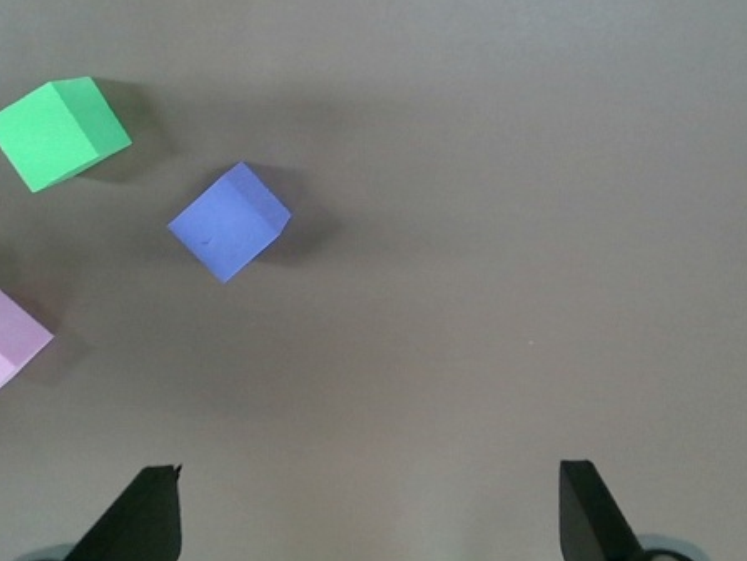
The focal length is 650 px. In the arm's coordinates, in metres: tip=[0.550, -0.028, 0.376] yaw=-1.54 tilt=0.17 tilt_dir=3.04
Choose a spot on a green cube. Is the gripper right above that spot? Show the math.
Green cube: pixel (57, 132)
Where the gripper would land: (405, 176)
Gap right in the image ~ -0.247 m
Gap up in the image ~ 0.048 m
Image right, in the arm's axes = (cos(yaw), sin(yaw)) = (cos(-1.54), sin(-1.54)) = (0.031, -1.000)
Image up, in the arm's axes = (-sin(yaw), cos(yaw)) = (1.000, 0.031)
Move = gap right * image right + gap up * image up = -0.247 * (0.031, -1.000) + 0.048 * (1.000, 0.031) = (0.040, 0.248) m
Target = tip + move = (0.550, -0.028) + (0.040, 0.248) = (0.590, 0.220) m
Distance to move = sqrt(0.040**2 + 0.248**2) = 0.251 m
Lined up (within 0.02 m)? 0.251 >= 0.02, so no
